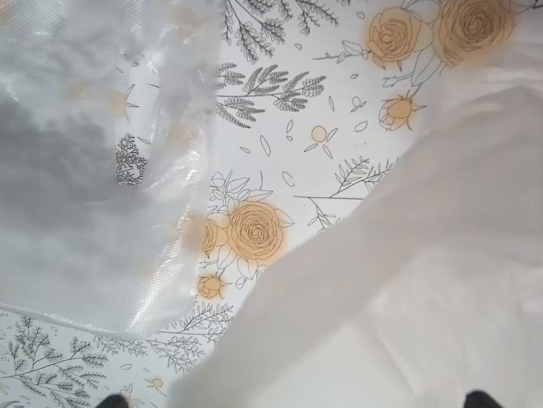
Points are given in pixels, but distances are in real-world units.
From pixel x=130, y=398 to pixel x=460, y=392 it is 0.27m.
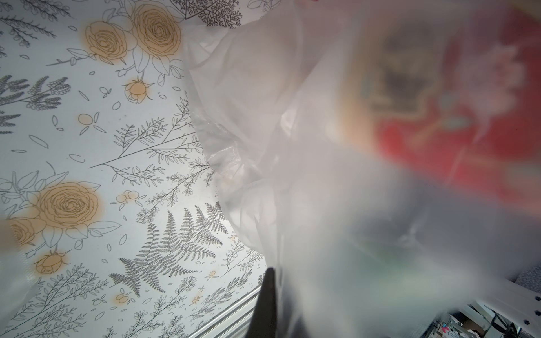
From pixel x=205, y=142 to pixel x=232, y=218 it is 0.11m.
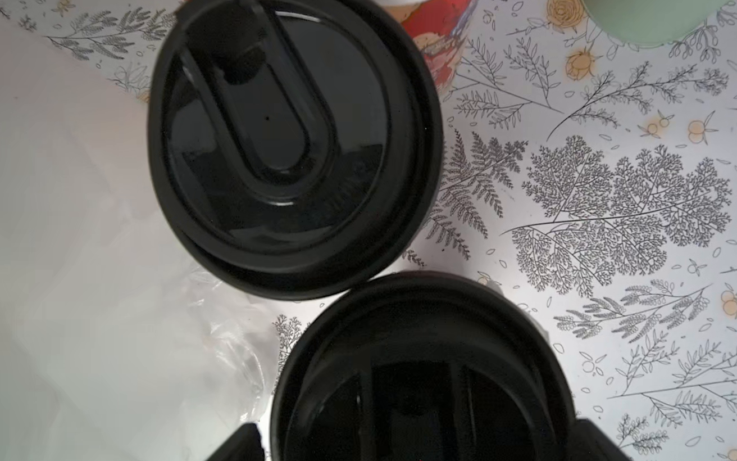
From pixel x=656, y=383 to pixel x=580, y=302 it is 0.08m.
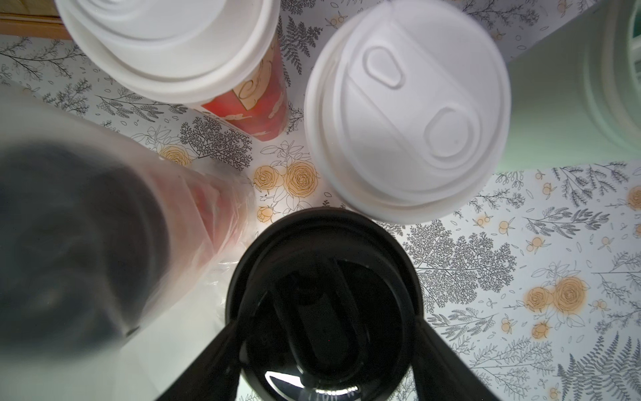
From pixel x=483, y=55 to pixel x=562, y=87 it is 0.12m.
